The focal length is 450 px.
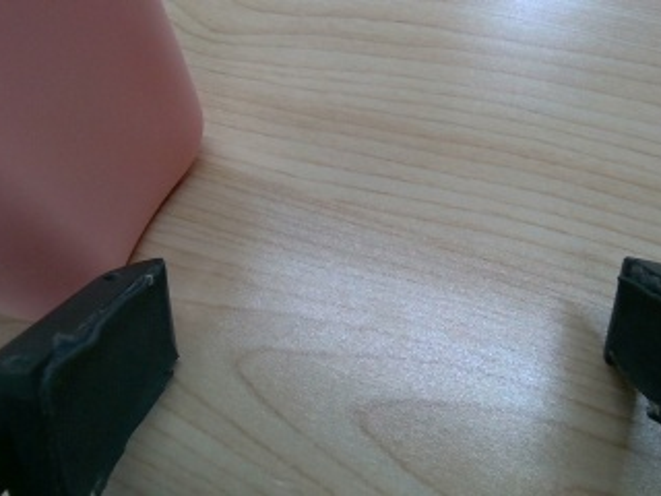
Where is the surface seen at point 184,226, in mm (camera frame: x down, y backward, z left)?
(-5, -115, 37)

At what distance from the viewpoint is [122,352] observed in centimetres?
6.9

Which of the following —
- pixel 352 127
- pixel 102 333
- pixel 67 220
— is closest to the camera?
pixel 102 333

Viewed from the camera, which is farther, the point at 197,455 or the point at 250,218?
the point at 250,218

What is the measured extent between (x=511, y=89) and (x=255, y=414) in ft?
0.369

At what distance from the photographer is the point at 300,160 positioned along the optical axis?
0.402 ft

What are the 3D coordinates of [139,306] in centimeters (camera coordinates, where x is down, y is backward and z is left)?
(0.9, -7.3, 3.0)

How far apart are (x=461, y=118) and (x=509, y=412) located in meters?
0.079

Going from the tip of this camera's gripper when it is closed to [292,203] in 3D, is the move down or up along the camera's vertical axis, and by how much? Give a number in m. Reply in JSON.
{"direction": "up", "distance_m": 0.018}

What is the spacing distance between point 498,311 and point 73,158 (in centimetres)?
9.2

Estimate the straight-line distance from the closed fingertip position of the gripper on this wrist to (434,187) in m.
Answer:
0.027

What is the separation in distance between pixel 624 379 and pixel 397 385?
4.8cm

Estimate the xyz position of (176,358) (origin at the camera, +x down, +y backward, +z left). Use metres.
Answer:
(0.024, -0.097, 0.033)

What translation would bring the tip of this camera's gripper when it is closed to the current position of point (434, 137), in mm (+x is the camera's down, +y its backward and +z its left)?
(-37, -12, -16)

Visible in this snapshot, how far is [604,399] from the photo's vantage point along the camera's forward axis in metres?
0.091

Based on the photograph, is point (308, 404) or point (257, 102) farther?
point (257, 102)

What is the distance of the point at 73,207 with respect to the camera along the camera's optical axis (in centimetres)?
8.5

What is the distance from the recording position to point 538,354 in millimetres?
96

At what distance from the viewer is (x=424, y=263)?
0.351 ft

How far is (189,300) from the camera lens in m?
0.106

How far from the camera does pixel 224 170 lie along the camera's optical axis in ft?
0.400

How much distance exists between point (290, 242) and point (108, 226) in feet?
0.131

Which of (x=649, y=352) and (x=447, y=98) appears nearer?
(x=649, y=352)

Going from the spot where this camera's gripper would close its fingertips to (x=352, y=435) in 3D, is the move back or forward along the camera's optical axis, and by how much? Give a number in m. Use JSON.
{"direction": "back", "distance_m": 0.021}

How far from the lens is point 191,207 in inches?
4.62

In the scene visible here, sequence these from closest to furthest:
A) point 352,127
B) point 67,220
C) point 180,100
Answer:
point 67,220, point 180,100, point 352,127

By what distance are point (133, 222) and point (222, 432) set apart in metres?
0.050
